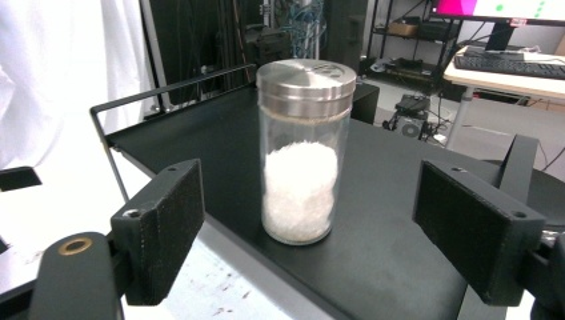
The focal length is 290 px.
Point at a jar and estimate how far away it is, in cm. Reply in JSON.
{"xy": [307, 87], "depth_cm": 12.5}
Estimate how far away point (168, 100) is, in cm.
197.6
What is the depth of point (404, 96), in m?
1.65
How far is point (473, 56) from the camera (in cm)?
123.0
